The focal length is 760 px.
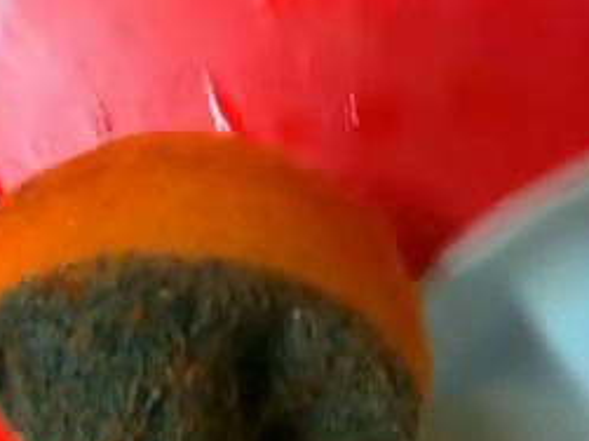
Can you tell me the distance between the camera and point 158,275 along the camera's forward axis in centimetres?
7.0

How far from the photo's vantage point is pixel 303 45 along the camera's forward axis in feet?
0.42

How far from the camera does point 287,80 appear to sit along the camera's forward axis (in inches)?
5.09

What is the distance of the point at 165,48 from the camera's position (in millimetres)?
131

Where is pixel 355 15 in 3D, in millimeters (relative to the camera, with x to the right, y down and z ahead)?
(10, -34, 128)

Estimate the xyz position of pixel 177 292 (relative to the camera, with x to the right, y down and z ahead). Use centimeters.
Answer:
(-1.1, 0.7, 7.1)

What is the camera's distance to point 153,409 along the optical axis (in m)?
0.07

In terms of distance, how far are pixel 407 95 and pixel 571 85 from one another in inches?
0.97

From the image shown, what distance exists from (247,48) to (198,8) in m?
0.01

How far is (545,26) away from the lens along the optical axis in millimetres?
125

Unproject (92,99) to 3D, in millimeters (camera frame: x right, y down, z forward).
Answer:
(-36, -22, 133)

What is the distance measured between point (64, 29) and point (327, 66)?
1.89 inches

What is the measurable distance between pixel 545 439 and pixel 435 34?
0.07 m

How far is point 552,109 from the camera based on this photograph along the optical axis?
126mm

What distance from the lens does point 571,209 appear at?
0.404ft

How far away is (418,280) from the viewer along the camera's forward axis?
0.421 feet
